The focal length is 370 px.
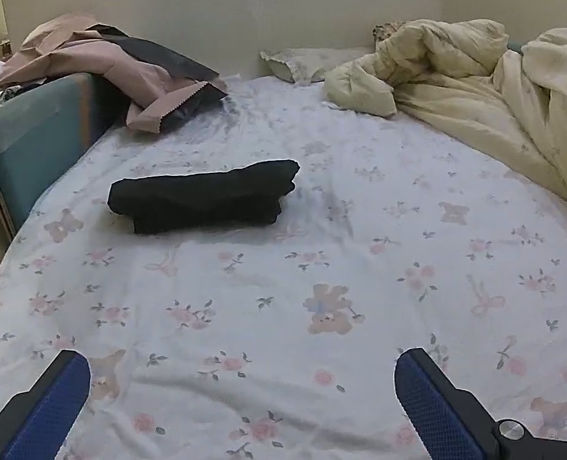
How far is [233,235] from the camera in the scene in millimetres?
489

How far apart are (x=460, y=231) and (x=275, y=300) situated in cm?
27.0

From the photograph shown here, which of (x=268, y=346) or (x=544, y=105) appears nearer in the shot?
(x=268, y=346)

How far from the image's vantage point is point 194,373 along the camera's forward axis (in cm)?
30.4

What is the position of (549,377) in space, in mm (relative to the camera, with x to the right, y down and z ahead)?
(251, 130, 257)

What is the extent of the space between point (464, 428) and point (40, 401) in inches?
4.04

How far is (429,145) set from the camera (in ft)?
2.36

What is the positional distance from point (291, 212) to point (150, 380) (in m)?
0.31

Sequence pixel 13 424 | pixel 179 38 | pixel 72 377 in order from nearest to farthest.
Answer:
pixel 13 424, pixel 72 377, pixel 179 38

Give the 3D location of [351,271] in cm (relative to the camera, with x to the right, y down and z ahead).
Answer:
(7.8, 4.6, 41.8)

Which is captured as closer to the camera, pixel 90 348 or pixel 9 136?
pixel 90 348

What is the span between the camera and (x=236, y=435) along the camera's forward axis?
0.26 m

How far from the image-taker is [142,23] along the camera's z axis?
1.28 metres

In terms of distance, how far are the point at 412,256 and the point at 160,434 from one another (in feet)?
1.09

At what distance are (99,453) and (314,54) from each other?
1.46m

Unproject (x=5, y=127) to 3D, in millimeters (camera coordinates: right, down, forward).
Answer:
(-423, -167, 441)

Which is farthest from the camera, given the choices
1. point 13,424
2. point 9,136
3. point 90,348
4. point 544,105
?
point 544,105

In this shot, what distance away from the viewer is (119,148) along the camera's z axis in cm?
77.0

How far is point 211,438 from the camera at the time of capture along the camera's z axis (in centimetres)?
25.1

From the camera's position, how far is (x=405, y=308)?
362mm

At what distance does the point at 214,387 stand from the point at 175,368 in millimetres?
42

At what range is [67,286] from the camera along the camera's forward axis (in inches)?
15.79

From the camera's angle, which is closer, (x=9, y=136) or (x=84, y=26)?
(x=9, y=136)
